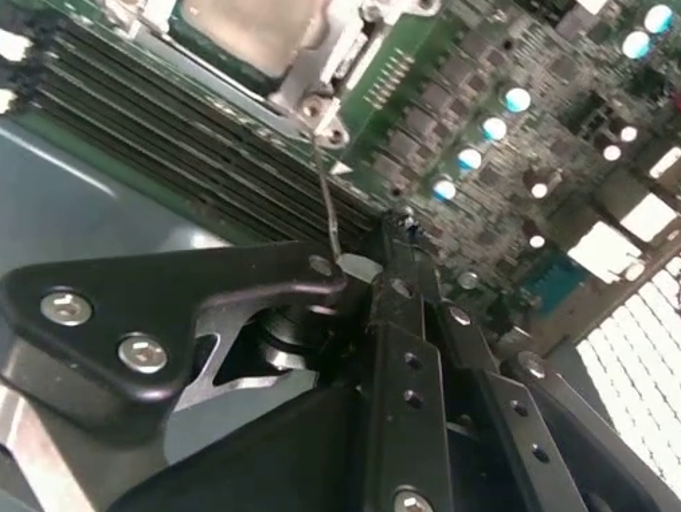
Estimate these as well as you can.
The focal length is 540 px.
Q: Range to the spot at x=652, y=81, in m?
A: approximately 0.180 metres
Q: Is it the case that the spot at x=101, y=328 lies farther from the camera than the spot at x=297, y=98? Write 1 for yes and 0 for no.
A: 0
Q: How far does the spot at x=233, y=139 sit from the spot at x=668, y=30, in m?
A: approximately 0.157 metres
